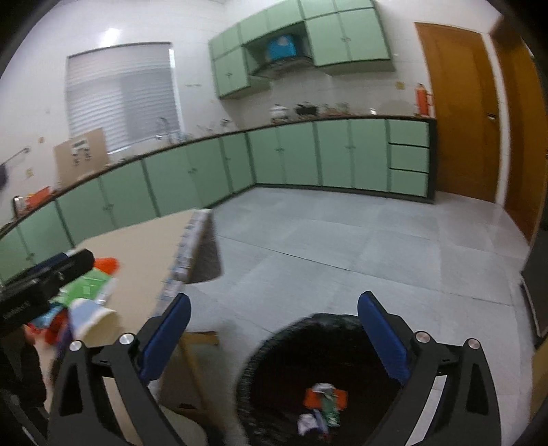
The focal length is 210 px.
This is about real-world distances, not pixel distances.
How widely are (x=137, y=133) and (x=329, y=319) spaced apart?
8.215 ft

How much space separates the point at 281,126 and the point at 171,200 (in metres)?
1.392

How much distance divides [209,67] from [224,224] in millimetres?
2441

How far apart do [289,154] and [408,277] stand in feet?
5.935

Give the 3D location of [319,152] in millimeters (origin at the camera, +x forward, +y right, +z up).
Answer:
(2003, 459, 828)

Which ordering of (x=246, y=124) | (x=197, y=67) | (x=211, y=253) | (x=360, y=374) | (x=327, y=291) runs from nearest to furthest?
(x=360, y=374), (x=211, y=253), (x=327, y=291), (x=197, y=67), (x=246, y=124)

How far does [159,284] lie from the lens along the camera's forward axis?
276mm

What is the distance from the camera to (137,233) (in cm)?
49.7

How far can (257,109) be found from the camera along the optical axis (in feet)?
9.050

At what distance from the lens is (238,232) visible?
159.7cm

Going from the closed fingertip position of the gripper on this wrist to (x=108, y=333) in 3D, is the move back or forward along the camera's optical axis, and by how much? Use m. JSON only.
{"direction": "forward", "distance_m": 0.050}

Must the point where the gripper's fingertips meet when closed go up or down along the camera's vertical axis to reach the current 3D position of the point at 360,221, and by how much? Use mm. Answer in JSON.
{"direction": "up", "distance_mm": 126}

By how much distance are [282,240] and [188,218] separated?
3.024 ft

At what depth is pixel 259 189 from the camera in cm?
259.1

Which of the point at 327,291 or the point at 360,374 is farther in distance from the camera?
the point at 327,291

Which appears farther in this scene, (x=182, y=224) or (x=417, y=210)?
(x=417, y=210)

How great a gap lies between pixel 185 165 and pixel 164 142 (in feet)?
1.461

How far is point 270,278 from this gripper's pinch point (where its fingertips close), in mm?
948

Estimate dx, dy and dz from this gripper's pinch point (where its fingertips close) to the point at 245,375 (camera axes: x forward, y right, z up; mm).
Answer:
(204, -57, -233)

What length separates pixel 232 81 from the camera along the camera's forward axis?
2.258 metres

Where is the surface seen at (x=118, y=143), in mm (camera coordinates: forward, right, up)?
(1638, -1669, 966)

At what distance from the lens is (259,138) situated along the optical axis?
2.351m

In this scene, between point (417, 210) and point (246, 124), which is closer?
point (417, 210)

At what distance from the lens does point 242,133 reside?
93.47 inches

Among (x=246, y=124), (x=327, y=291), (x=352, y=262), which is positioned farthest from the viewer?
(x=246, y=124)

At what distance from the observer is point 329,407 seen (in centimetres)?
38.2

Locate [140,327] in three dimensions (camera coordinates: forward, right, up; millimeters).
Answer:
(202, -166, -116)
